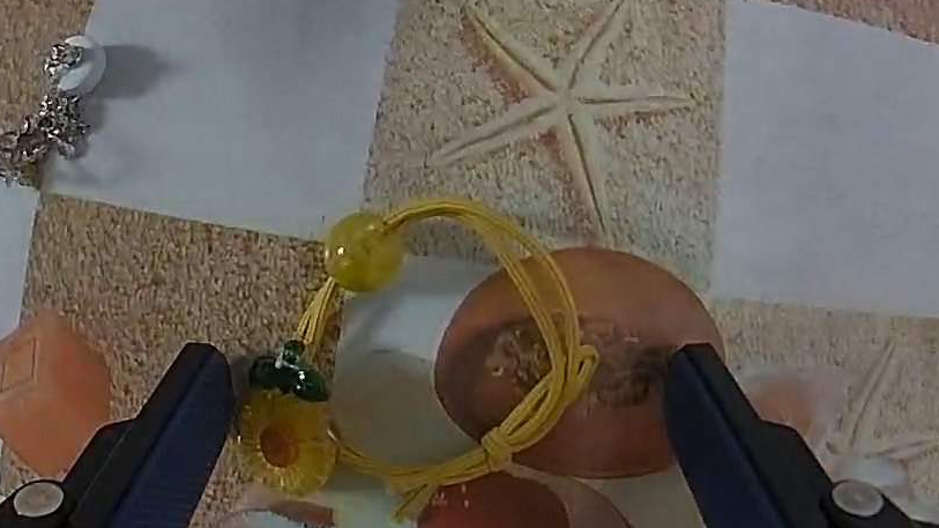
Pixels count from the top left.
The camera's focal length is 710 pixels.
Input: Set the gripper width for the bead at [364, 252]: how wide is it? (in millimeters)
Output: 13 millimeters
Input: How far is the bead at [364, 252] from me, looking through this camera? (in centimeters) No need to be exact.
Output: 12 centimeters
